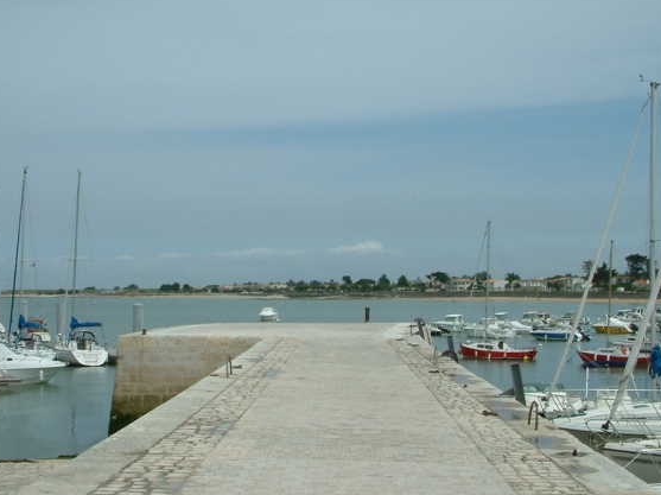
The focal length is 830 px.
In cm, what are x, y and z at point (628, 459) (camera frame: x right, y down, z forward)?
(530, 378, 1459)

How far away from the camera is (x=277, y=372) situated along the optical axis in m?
16.8

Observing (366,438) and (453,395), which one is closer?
(366,438)

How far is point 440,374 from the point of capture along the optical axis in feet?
55.1

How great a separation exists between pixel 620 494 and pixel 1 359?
34973 mm

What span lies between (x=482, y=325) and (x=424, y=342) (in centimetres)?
4688

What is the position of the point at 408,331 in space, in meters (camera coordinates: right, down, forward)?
(2.86, 3.09, 30.21)

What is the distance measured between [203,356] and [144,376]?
179 centimetres

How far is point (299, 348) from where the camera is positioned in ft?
73.8

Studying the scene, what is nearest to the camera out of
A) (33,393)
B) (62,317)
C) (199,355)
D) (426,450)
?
(426,450)

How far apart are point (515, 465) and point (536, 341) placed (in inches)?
2577

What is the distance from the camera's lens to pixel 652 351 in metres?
26.0

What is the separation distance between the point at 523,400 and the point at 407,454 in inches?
225

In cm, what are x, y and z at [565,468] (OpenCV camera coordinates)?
(243, 228, 850)

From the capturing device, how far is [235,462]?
853 centimetres

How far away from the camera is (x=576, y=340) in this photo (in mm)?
67363

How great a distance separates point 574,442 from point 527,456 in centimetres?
106

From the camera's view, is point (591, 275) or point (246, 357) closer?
point (246, 357)

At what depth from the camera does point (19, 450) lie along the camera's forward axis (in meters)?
24.6

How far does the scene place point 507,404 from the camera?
13.1 meters

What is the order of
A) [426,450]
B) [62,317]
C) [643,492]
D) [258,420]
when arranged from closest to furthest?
1. [643,492]
2. [426,450]
3. [258,420]
4. [62,317]

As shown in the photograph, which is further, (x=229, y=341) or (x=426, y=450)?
(x=229, y=341)

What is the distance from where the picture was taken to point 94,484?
24.3 ft
